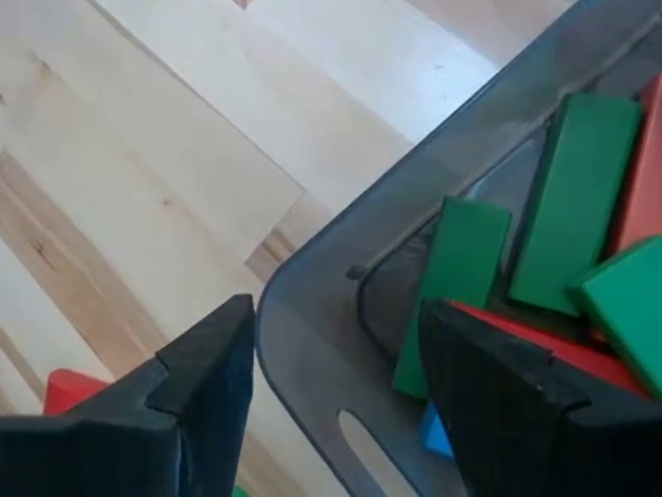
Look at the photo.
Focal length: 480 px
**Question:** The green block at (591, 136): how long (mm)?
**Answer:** 73 millimeters

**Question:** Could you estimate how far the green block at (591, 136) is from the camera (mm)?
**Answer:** 159 millimeters

